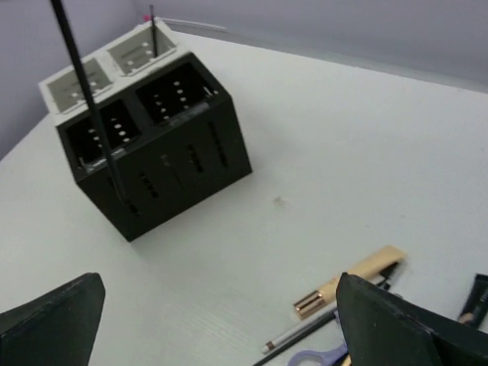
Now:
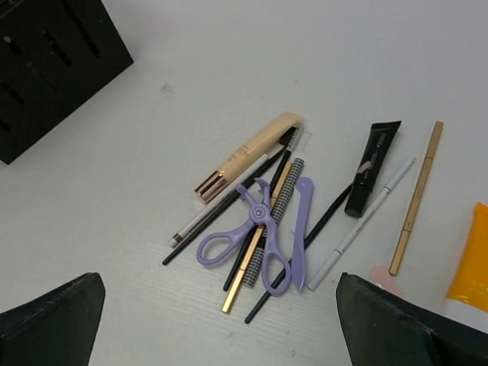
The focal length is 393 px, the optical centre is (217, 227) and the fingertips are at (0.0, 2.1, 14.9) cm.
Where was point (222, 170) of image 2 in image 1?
[322, 291]
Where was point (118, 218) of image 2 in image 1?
[218, 313]
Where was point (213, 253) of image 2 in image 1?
out of view
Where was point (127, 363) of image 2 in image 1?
out of view
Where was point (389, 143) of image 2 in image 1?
out of view
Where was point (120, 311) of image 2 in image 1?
out of view
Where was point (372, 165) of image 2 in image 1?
[474, 319]
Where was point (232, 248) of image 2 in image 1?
out of view
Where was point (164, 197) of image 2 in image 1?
[263, 303]
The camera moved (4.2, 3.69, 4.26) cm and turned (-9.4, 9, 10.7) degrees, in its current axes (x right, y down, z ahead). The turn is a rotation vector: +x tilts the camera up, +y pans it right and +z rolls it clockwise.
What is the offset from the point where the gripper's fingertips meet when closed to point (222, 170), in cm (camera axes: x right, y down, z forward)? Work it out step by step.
In image 1: (322, 291)
Lens distortion: small
Corrected for the turn = (322, 291) rotated by (9.4, -9, -10.7) degrees = (261, 211)
Disparity in y = 211 − 170 = 41 px
Pixels from centre = 211 − 227 = -16 px
Depth = (focal length × move down − pixels from centre × move ahead) / disparity = (393 × 3.69 − (-16) × 4.26) / 41 = (1450.17 − (-68.16)) / 41 = 1518.33 / 41 = 37.0 cm
Right of the camera = (x − centre x) × depth / focal length = (222 − 217) × 37.0 / 393 = 0.5 cm
Down from the camera = (y − centre y) × depth / focal length = (170 − 227) × 37.0 / 393 = -5.4 cm
Offset = (right, down, depth) − fingertips = (0.5, -5.4, 37.0) − (0.0, 2.1, 14.9) = (0.5, -7.5, 22.1) cm
Between the fingers? no
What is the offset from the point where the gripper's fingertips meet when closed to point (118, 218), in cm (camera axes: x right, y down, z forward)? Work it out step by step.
In image 1: (218, 313)
Lens distortion: small
Corrected for the turn = (218, 313) rotated by (9.4, -9, -10.7) degrees = (167, 252)
Disparity in x = 167 − 118 = 49 px
Pixels from centre = 167 − 217 = -50 px
Depth = (focal length × move right − pixels from centre × move ahead) / disparity = (393 × 4.2 − (-50) × 4.26) / 49 = (1650.6 − (-213)) / 49 = 1863.6 / 49 = 38.0 cm
Right of the camera = (x − centre x) × depth / focal length = (118 − 217) × 38.0 / 393 = -9.6 cm
Down from the camera = (y − centre y) × depth / focal length = (218 − 227) × 38.0 / 393 = -0.9 cm
Offset = (right, down, depth) − fingertips = (-9.6, -0.9, 38.0) − (0.0, 2.1, 14.9) = (-9.6, -3.0, 23.1) cm
Between the fingers? no
